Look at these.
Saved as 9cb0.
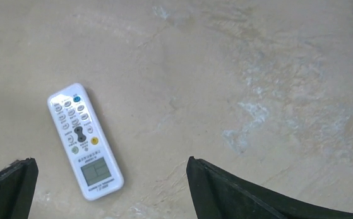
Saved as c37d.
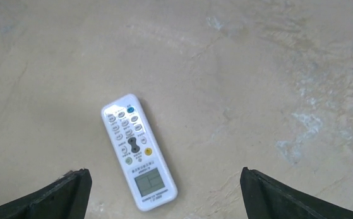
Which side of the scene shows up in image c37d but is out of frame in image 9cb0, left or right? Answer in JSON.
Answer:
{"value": "left"}
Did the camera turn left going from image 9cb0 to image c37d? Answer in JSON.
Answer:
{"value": "yes"}
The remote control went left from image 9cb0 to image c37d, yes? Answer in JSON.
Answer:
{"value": "no"}
